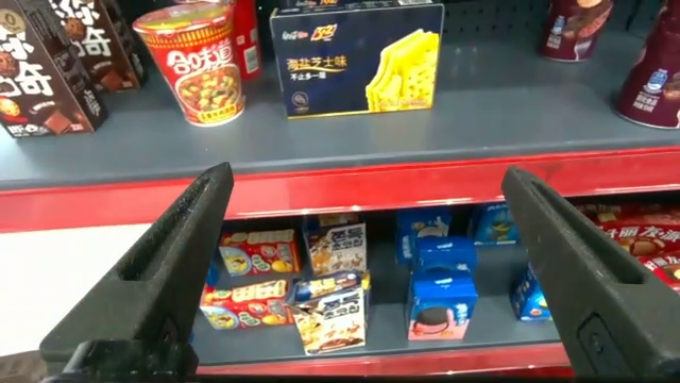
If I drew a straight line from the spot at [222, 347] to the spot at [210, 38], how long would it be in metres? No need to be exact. about 0.53 m
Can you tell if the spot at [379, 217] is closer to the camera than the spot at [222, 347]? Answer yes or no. no
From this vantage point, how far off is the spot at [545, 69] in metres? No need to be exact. about 0.44 m
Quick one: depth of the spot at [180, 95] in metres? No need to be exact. about 0.35 m
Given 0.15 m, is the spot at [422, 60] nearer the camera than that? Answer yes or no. no
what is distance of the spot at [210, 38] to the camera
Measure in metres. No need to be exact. about 0.32 m
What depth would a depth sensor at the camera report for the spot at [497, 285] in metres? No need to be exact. about 0.69 m
